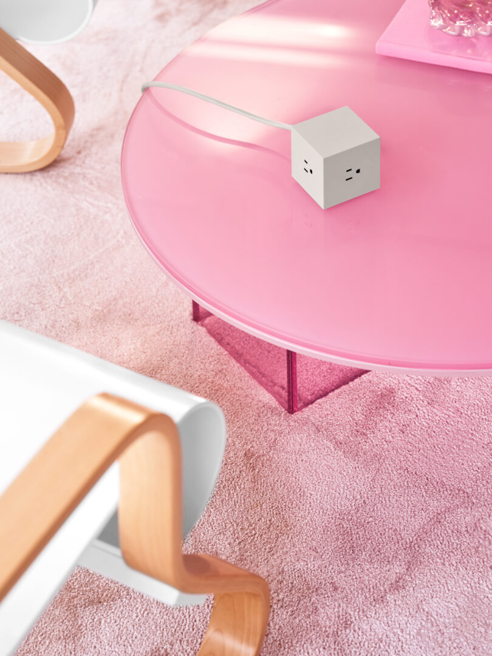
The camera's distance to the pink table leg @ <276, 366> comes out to 1.9m.
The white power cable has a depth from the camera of 1.7m.
